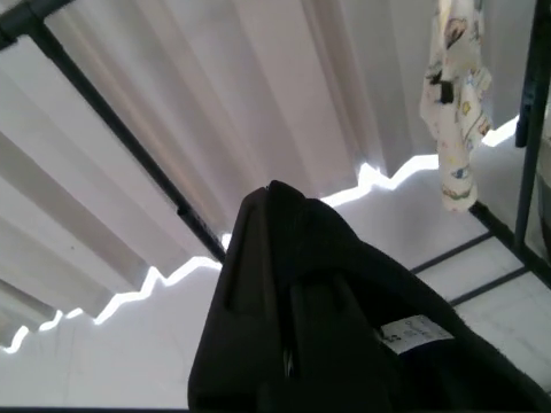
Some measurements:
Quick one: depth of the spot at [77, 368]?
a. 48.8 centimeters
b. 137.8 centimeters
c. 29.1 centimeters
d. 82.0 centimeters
b
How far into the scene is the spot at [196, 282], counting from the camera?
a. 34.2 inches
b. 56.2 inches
b
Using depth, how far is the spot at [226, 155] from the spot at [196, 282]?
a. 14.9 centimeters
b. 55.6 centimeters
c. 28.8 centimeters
b
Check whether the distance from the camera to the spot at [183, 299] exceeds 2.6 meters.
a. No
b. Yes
a
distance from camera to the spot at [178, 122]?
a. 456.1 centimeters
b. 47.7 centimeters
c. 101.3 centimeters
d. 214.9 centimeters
c
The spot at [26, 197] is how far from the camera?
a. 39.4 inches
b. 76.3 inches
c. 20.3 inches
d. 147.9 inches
a
